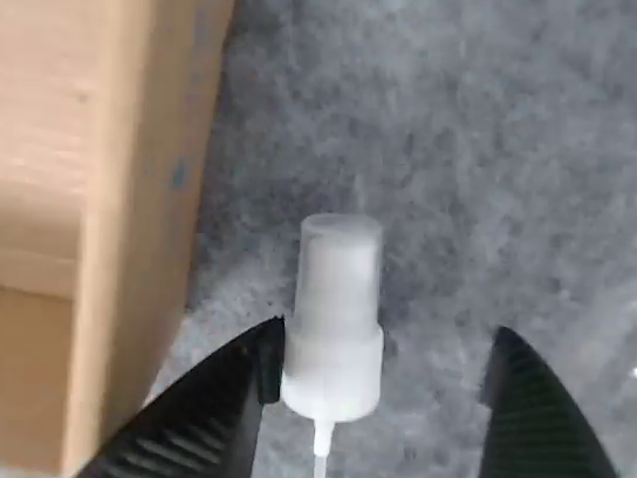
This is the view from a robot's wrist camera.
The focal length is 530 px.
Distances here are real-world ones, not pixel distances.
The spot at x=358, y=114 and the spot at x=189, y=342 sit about 6.9 centimeters from each other.
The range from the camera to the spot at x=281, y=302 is 12.6 centimeters.
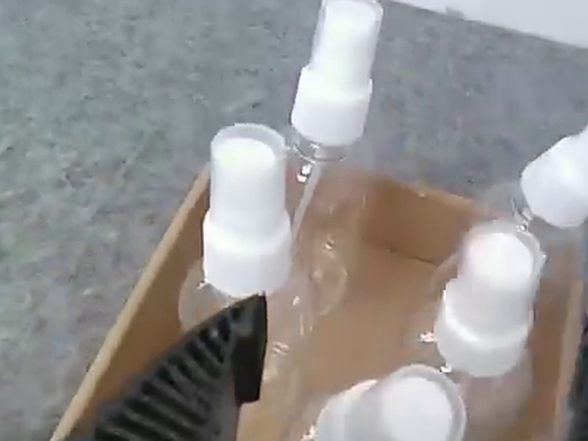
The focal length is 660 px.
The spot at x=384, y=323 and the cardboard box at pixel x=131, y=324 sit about 13.4 centimeters from each other.
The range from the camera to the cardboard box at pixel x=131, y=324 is 27.6 centimeters.
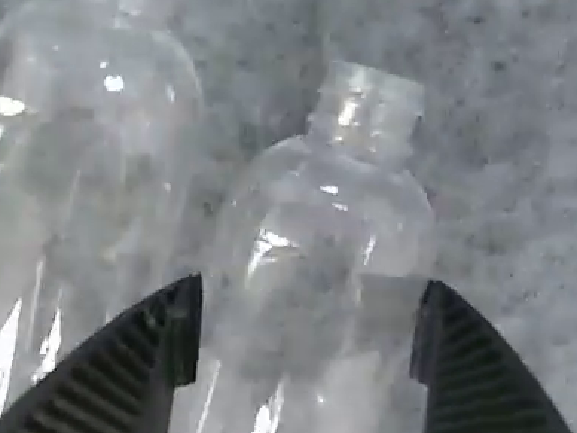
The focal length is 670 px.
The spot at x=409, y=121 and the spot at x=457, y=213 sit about 2.4 centimeters from each other.
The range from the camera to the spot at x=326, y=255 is 14.9 centimeters.
